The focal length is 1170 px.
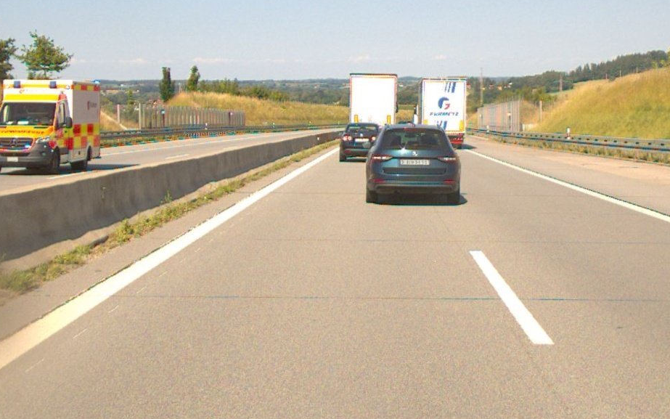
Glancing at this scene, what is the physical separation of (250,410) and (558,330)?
3.25 metres

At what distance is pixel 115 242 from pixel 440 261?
4333 millimetres

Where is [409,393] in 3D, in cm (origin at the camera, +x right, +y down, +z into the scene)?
(43, 99, 669)

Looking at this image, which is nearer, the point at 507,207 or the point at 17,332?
the point at 17,332

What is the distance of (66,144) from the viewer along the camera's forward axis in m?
37.4

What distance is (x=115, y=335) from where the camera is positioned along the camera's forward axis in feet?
28.2

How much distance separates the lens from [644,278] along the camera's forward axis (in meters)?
11.7

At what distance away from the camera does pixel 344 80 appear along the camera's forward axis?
208 ft

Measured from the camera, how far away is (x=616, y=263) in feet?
42.4

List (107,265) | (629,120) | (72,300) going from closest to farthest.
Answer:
1. (72,300)
2. (107,265)
3. (629,120)

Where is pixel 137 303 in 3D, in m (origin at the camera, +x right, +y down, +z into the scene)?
(-1.65, 0.75, 10.06)

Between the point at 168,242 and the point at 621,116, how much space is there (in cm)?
5377

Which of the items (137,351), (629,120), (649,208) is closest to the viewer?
(137,351)

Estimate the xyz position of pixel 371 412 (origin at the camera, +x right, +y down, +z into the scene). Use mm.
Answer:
(194, 1017, 6272)

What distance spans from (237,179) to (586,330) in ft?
63.7

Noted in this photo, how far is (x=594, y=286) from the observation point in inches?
432

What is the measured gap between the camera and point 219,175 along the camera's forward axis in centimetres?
2657

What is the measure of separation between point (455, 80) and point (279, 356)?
59.9 m

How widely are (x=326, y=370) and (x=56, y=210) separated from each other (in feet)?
22.1

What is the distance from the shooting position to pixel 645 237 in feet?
51.9

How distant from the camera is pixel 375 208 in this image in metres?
20.9

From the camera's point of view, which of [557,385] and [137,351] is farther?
[137,351]

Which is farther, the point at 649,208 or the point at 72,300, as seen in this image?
the point at 649,208
